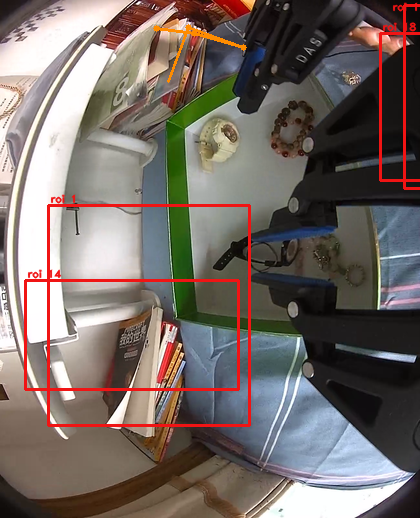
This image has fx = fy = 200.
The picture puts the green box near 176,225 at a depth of 23.2 cm.
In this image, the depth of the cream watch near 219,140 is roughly 21.5 cm.
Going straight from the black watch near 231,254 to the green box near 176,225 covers 7.3 cm.
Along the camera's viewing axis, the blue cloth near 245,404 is 23.7 cm out.
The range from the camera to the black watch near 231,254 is 23.4 cm.
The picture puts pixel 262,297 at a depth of 22.0 cm.
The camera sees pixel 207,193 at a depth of 26.7 cm.
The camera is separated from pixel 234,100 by 19.9 cm.
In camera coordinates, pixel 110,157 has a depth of 38.0 cm.
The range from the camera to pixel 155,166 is 38.7 cm.
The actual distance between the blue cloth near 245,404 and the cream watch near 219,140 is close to 36.9 cm.
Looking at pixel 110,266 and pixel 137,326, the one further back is pixel 110,266.
